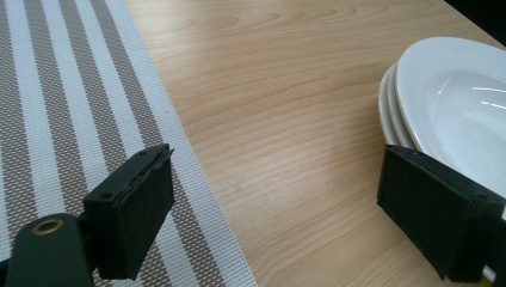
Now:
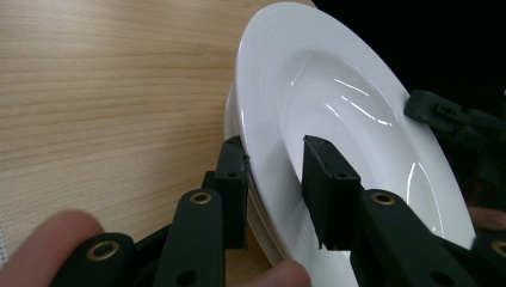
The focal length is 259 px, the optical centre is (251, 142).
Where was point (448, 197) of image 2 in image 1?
out of view
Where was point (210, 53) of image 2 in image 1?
[334, 72]
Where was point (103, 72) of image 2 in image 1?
[262, 113]
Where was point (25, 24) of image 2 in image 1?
[207, 88]
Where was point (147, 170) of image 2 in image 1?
[313, 193]
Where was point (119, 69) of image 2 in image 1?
[272, 108]
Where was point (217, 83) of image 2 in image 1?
[347, 101]
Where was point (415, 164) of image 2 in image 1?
out of view
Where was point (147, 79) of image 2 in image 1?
[292, 112]
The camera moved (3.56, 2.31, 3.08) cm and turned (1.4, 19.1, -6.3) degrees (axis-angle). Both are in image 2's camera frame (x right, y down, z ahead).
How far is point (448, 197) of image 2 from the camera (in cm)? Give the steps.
Same point in image 1: out of view, so can't triangulate
Depth by eye ≈ 20.0 cm
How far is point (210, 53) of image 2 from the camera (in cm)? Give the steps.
Same point in image 1: (334, 72)
Lens distortion: small
Without the rotation = (334, 72) rotated by (-1.4, -19.1, 6.3) degrees = (251, 87)
Shift in x = 251 - 210 = 41 px
Pixels from centre = 251 - 251 = 0 px
Depth = (focal length × move right - pixels from centre × move ahead) / shift = (259 × 3.56 - 0 × 3.08) / 41 = (922.04 - 0) / 41 = 922.04 / 41 = 22.5 cm
